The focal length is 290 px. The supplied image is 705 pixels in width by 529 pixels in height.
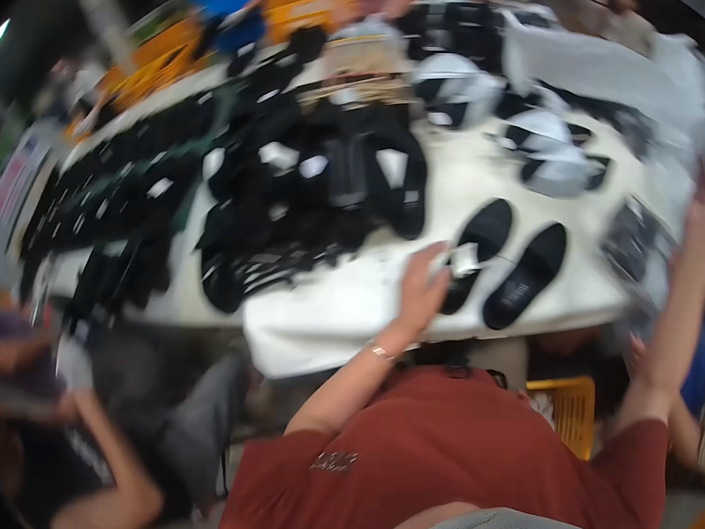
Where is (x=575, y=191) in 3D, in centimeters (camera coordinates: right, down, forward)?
(51.5, -17.0, 51.2)

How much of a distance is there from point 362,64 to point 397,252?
0.611m

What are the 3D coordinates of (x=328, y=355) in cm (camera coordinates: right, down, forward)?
(-4.7, 17.1, 53.3)

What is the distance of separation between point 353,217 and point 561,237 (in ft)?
1.399

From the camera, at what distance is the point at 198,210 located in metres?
0.696

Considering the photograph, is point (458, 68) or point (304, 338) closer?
point (304, 338)

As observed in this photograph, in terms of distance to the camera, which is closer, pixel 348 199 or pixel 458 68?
pixel 348 199

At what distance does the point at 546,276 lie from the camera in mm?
471

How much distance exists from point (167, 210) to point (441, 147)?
2.575 ft

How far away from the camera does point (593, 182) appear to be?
1.625 ft

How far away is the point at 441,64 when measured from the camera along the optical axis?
0.592 meters

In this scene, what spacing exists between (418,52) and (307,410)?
44.48 inches

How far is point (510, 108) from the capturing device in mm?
612

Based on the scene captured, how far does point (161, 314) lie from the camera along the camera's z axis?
0.681 metres

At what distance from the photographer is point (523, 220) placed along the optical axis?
0.532m

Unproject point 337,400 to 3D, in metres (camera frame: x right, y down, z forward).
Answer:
(-0.026, 0.202, 0.399)

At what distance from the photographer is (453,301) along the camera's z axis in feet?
1.622

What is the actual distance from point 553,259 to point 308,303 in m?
0.490

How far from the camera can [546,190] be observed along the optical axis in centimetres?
54.5

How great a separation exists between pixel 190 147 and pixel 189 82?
2.579 feet
